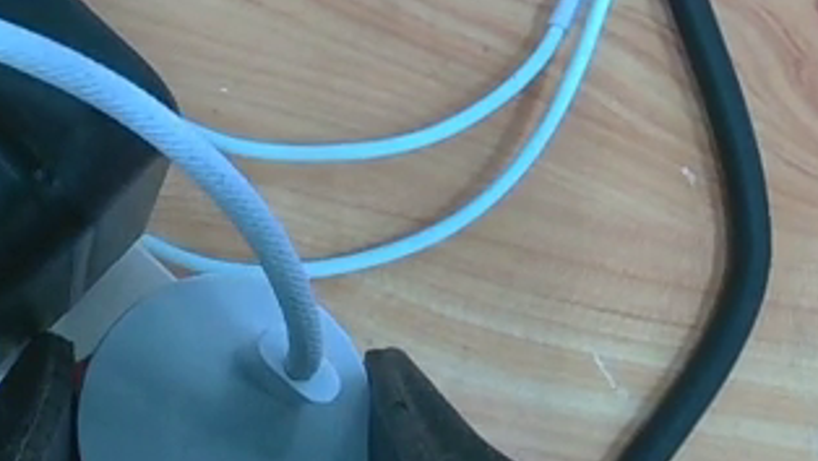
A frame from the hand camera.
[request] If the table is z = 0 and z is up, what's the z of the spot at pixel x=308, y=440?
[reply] About 2.1 inches
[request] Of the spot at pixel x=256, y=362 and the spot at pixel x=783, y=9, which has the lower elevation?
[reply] The spot at pixel x=783, y=9
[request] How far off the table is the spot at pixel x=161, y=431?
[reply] About 2.2 inches
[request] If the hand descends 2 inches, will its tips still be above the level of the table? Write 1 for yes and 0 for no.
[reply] 0
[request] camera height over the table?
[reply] About 7.2 inches
